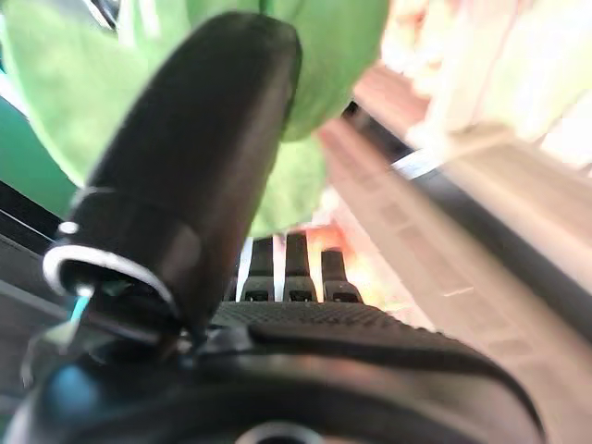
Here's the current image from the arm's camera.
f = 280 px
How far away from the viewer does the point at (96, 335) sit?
5.1 cm
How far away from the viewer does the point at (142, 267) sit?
4.9 cm
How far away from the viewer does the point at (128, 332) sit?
5.1 cm
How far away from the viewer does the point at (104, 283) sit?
5.4 cm
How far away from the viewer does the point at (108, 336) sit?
5.1 cm
